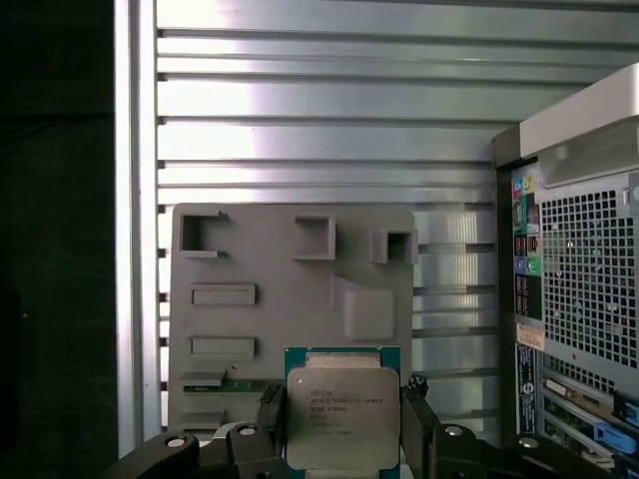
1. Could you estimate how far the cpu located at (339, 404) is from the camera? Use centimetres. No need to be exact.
15
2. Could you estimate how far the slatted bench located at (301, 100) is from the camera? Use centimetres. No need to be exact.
36
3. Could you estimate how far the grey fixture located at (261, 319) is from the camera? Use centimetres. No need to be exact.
35
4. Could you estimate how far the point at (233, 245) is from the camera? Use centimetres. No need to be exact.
35
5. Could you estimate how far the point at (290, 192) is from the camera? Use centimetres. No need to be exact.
36
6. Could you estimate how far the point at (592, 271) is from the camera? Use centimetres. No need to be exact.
27
